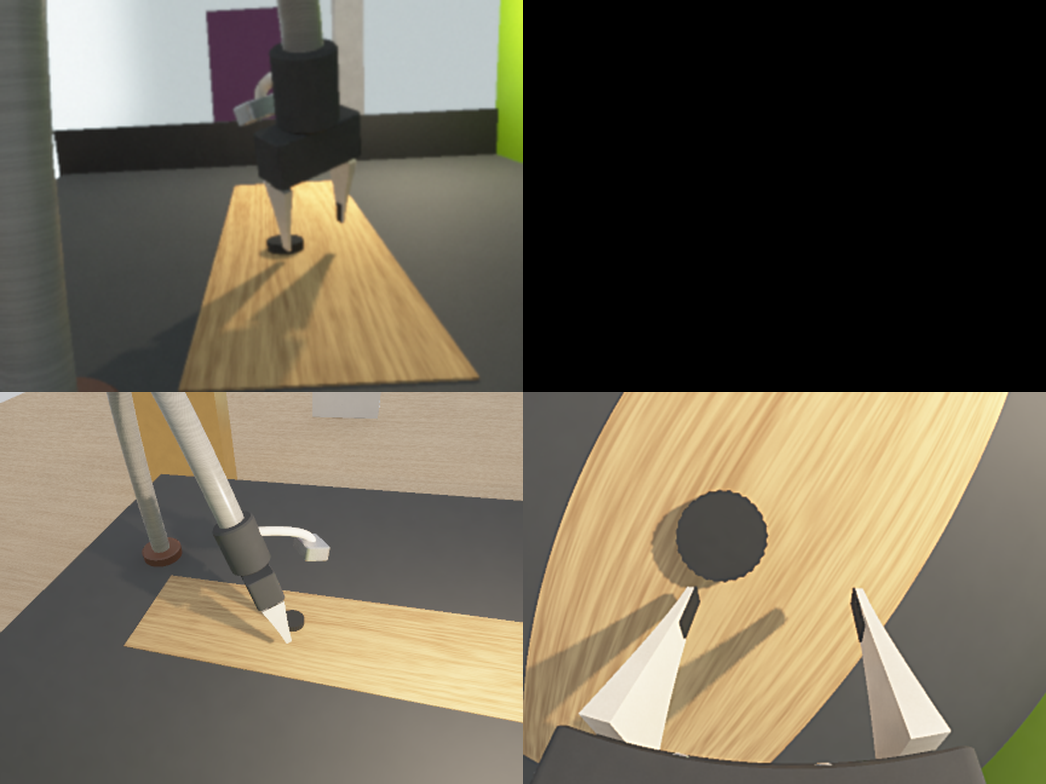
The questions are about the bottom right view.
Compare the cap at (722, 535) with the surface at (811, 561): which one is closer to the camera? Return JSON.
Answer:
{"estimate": "cap at (722, 535)"}
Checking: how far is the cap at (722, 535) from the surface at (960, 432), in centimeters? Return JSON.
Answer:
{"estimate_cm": 16}
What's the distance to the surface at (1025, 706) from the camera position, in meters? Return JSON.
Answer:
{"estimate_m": 0.32}
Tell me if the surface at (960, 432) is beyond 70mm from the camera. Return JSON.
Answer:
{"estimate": true}
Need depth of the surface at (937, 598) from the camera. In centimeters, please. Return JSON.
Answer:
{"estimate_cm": 20}
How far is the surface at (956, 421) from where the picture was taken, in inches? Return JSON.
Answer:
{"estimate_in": 6}
